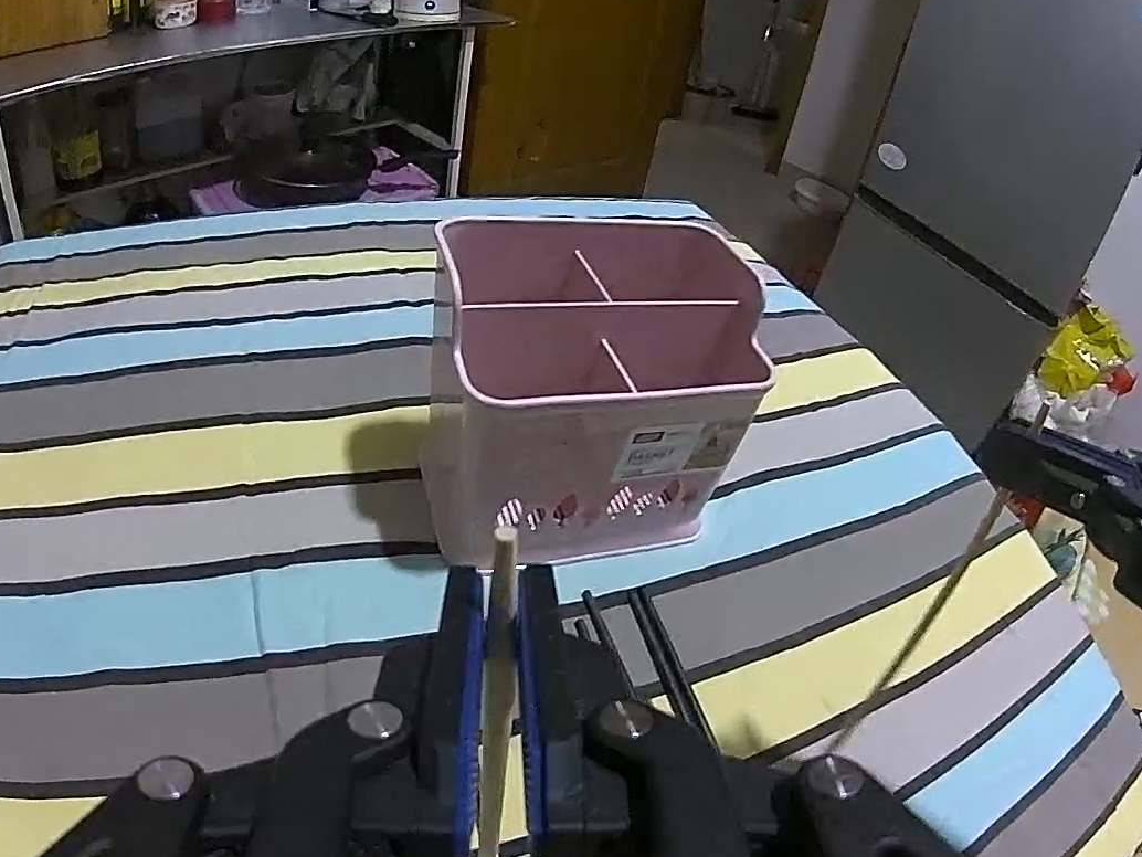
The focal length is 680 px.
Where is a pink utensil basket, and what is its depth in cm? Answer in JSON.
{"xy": [600, 371], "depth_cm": 30.6}
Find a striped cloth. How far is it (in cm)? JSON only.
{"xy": [146, 520], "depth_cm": 31.3}
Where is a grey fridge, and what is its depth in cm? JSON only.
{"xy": [937, 292], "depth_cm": 106.8}
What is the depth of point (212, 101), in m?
1.393
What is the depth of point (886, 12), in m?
2.165
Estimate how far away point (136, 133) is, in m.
1.275
